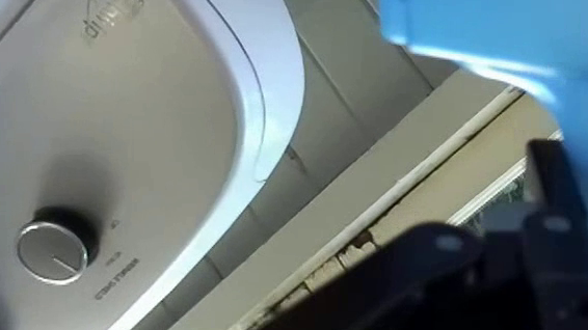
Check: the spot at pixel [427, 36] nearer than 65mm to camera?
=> no
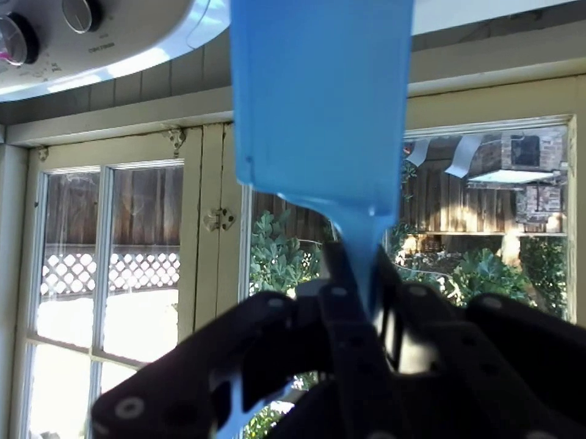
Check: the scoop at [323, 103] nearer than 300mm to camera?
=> yes
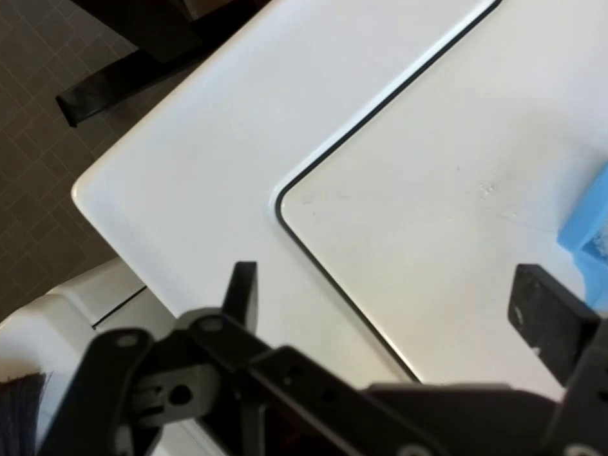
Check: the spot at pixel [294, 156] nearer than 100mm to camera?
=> no
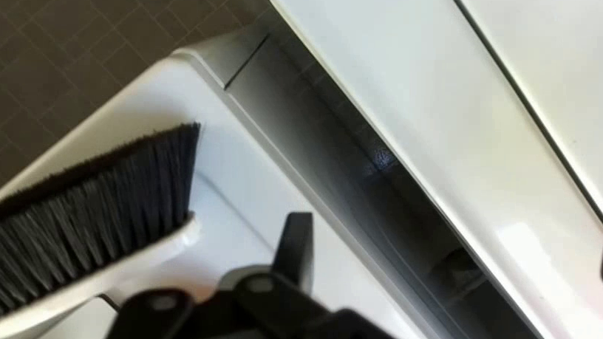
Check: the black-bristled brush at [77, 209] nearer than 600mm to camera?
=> yes
